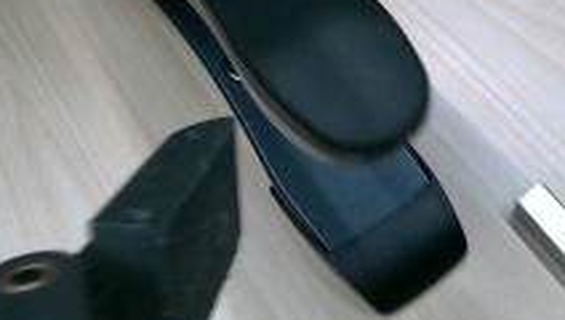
From the viewpoint of this photo, the surface at x=211, y=273 is 8.7 centimeters away.
The camera sees the surface at x=179, y=193 at a depth of 7.8 centimeters.
The distance from the camera to the surface at x=489, y=6 is 23.7 centimeters.
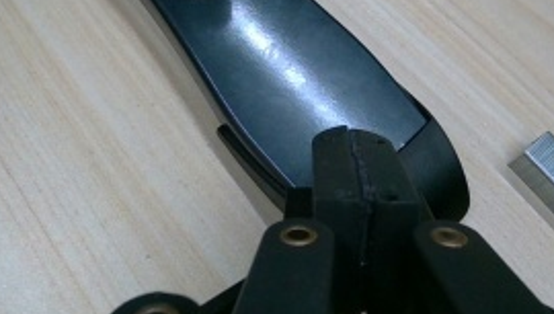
From the viewpoint of this photo, the surface at x=544, y=144 is 12.5 centimeters away.
The camera sees the surface at x=239, y=261 at a depth of 12.1 centimeters.
The distance from the camera to the surface at x=7, y=171 is 12.9 centimeters.
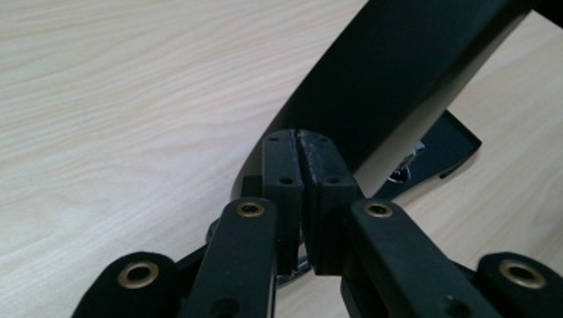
From the viewpoint of this photo, the surface at x=437, y=45 is 9.1 centimeters away.
The camera sees the surface at x=163, y=266 at a depth of 6.0 centimeters.
The distance from the camera to the surface at x=334, y=221 is 8.1 centimeters.
